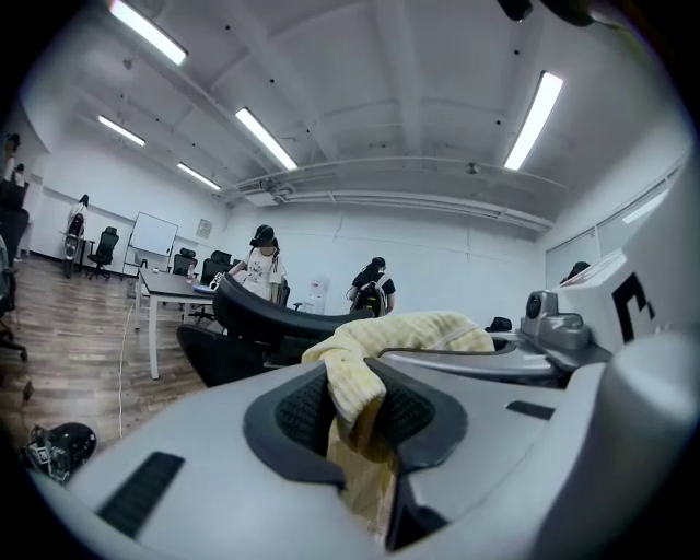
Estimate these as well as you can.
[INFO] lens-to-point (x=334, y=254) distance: 10.5ft
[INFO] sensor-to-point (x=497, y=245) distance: 7.5ft
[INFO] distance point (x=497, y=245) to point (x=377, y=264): 7.4ft
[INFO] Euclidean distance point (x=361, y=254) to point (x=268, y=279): 6.0ft
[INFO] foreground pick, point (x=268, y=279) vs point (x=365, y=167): Point (x=268, y=279)
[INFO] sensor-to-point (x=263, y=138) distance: 5.5ft
